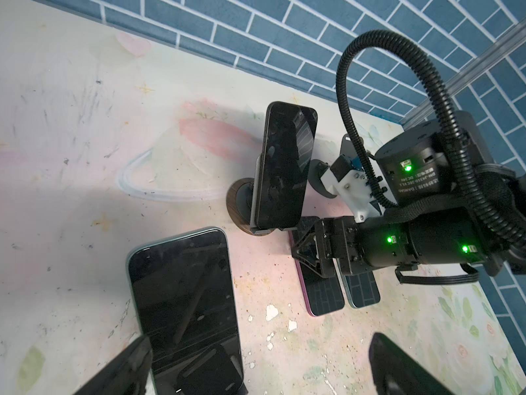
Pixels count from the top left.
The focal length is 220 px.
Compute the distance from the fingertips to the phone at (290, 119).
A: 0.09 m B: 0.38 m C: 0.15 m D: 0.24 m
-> D: 0.24 m
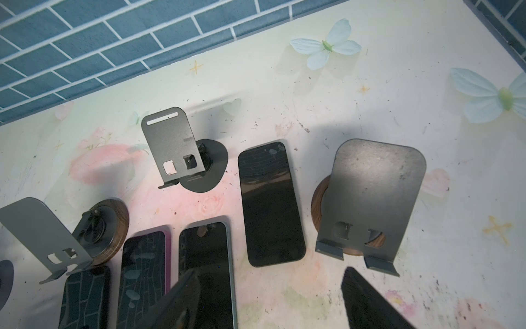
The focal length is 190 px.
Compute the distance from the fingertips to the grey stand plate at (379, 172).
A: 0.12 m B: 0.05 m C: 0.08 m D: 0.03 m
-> A: 0.12 m
